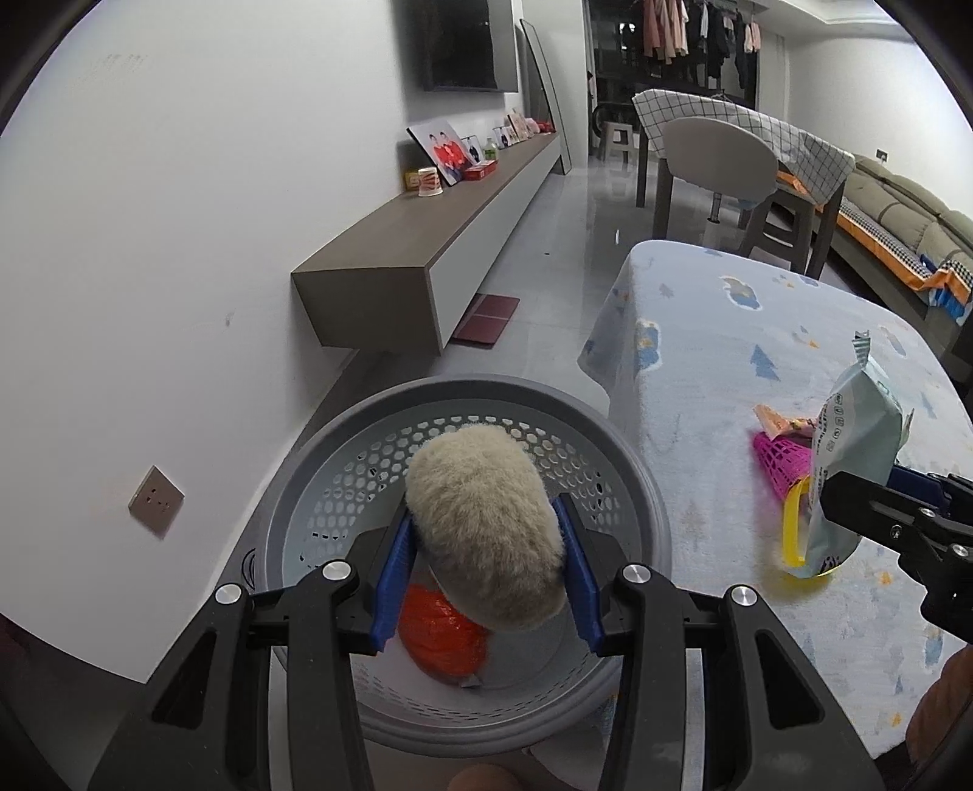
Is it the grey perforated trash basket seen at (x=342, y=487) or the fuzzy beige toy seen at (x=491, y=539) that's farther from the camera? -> grey perforated trash basket
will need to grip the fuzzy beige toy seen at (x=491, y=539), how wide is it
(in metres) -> 0.037
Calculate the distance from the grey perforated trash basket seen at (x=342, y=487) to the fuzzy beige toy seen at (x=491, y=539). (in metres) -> 0.236
